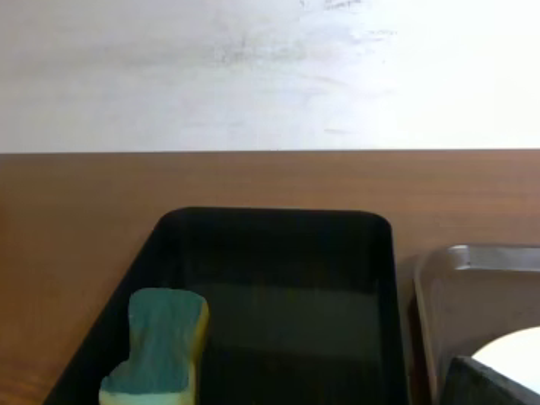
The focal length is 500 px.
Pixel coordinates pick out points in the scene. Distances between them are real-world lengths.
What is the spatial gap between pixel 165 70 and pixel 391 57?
26.0 centimetres

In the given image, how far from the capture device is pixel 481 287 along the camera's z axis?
38.4 centimetres

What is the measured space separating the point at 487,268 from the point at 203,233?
22.7 cm

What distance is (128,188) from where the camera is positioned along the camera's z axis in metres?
0.564

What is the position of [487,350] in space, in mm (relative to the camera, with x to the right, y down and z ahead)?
(125, 86, 302)

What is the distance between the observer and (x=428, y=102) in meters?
0.580

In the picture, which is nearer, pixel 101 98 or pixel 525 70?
pixel 525 70

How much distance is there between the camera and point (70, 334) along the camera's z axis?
0.353 metres

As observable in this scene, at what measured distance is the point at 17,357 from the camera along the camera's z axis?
33.4 centimetres

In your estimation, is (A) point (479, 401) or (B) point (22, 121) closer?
(A) point (479, 401)

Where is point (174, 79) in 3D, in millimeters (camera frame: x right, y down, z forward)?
(-118, -150, 597)

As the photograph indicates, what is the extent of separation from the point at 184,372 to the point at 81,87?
46.0 centimetres

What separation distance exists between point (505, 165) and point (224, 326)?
371 mm

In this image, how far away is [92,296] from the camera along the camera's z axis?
391 mm

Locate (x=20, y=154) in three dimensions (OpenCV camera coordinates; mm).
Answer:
(-362, -70, 678)

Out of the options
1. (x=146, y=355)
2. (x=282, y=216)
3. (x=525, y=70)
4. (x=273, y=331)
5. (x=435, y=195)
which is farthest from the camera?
(x=525, y=70)

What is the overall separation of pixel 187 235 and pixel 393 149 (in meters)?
0.298

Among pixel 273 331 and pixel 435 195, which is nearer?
pixel 273 331

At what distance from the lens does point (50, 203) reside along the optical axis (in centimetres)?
54.0

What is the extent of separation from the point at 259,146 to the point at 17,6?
0.346 m

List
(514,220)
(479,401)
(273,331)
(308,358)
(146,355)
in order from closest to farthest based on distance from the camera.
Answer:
1. (479,401)
2. (146,355)
3. (308,358)
4. (273,331)
5. (514,220)

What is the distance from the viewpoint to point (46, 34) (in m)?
0.587

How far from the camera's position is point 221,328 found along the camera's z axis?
0.353 metres
